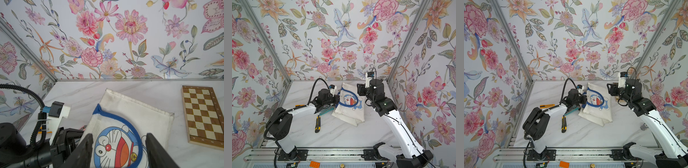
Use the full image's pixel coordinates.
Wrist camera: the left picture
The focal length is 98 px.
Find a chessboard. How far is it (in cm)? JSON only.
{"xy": [204, 116], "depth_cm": 38.6}
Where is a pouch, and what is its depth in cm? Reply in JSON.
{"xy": [133, 108], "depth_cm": 27.6}
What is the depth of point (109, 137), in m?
0.241
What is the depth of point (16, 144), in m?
0.190
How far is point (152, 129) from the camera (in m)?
0.249
